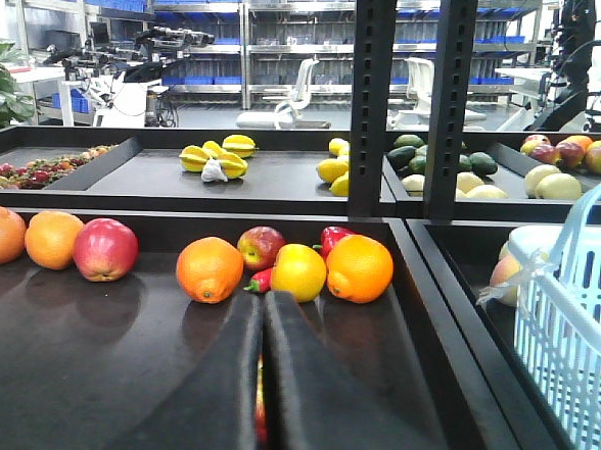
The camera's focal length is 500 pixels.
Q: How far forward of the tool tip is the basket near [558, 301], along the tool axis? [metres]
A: It's 0.267 meters.
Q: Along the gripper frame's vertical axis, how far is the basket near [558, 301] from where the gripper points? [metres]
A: You'd move 0.168 meters down.
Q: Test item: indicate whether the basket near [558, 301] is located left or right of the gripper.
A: Looks like right.
